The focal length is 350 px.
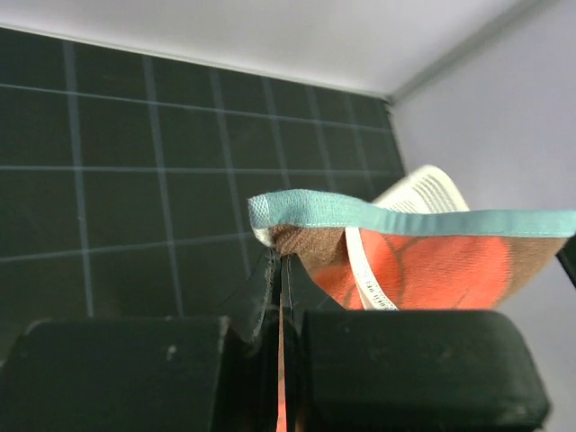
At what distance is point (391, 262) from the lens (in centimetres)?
17.8

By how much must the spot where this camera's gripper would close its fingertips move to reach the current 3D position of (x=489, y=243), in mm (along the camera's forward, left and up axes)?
(37, -110, 5)

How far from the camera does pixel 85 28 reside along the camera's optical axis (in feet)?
1.619

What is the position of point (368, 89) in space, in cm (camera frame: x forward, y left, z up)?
(83.9, -19.0, 30.6)

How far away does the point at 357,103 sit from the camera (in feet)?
2.640

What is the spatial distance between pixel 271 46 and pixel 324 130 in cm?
19.0

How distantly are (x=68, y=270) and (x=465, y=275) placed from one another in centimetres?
41.9

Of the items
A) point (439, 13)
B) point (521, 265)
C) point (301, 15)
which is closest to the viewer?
point (521, 265)

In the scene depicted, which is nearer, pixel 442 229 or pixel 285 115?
pixel 442 229

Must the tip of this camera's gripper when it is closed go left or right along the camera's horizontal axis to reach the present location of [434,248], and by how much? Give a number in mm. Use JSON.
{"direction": "right", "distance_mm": 78}

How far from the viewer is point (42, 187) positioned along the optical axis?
1.386 feet

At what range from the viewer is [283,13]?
55.5 centimetres

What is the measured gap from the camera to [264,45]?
0.613 m

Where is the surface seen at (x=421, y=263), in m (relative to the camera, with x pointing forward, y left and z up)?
(0.184, -0.069, -0.024)

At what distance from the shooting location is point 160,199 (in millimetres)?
496

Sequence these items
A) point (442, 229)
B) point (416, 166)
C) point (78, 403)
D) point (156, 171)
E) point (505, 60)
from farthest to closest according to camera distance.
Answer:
point (416, 166)
point (505, 60)
point (156, 171)
point (442, 229)
point (78, 403)

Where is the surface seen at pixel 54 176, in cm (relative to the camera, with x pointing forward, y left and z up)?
(43.2, 28.9, 5.1)

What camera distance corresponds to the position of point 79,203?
1.440 ft

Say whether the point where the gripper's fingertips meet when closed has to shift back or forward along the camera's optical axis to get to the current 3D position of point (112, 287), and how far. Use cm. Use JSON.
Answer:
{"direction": "forward", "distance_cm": 28.3}

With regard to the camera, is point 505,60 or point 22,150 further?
point 505,60

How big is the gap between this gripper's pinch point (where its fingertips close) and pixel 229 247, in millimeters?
393

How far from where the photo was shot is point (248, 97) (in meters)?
0.636

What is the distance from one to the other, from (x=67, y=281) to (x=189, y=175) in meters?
0.213

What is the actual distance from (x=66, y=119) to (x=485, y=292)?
20.09 inches

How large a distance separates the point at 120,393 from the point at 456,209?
0.830m

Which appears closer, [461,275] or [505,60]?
[461,275]

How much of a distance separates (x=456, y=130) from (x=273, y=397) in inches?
33.40
